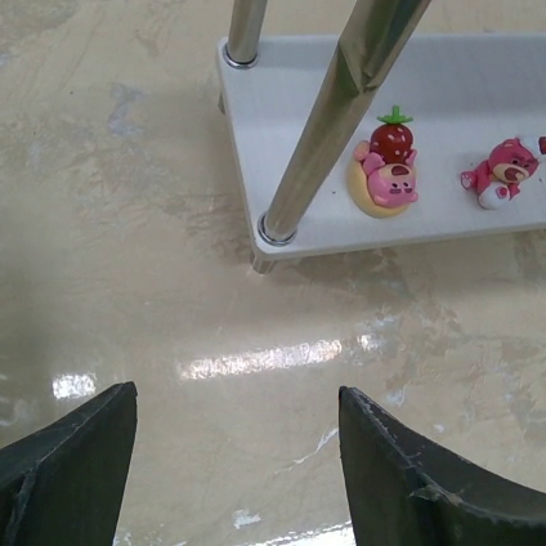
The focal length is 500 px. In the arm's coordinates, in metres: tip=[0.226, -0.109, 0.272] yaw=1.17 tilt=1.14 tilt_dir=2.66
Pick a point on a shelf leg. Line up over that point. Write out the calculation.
Shelf leg: at (379, 28)
Spot straight below the gripper: (193, 439)
Error right in the picture ≈ 0.053 m
Error up in the picture ≈ 0.140 m
Picture right, in the arm's axes = (cos(yaw), sin(yaw)) = (cos(1.17), sin(1.17)) = (0.390, 0.921)
Picture up, in the arm's axes = (-sin(yaw), cos(yaw)) = (-0.921, 0.390)
Move = error right · picture right + error up · picture up = 0.053 · (0.390, 0.921) + 0.140 · (-0.921, 0.390) = (-0.108, 0.103) m
Goal = tip + move = (0.226, -0.109) + (-0.108, 0.103) = (0.118, -0.006) m
Distance to move = √((-0.108)² + 0.103²) = 0.149 m
Lined up already (within 0.02 m)? 0.149 ≥ 0.02, so no
